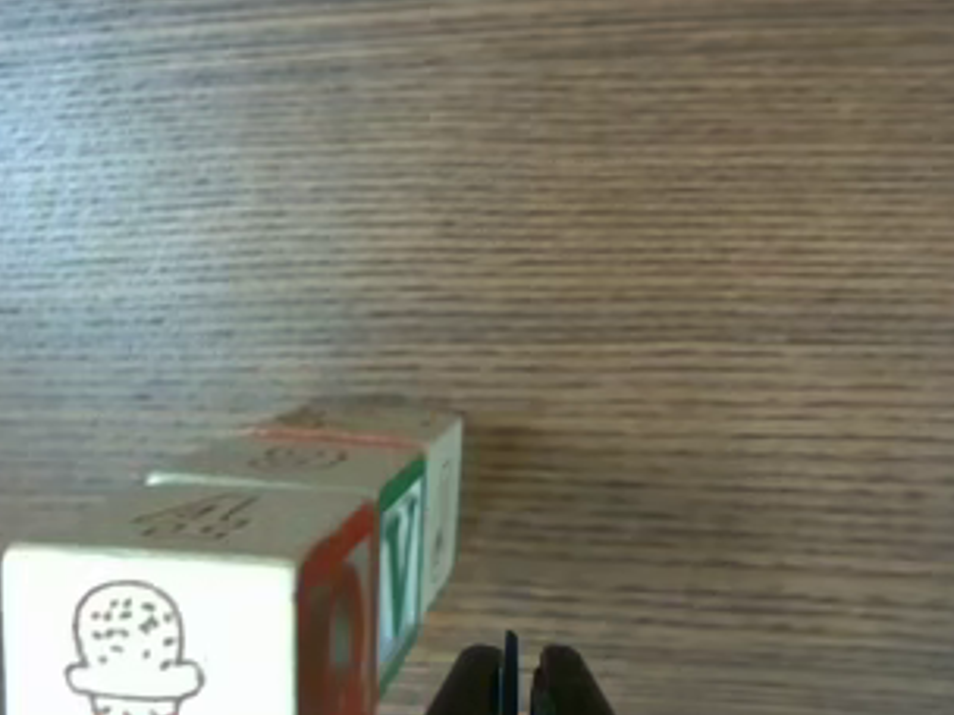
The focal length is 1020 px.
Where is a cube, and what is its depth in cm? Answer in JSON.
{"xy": [186, 606], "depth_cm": 9.5}
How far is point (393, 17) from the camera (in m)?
0.181
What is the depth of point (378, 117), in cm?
18.2
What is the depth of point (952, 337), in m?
0.173
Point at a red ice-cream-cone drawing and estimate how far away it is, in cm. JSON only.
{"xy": [130, 672], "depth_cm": 9.7}
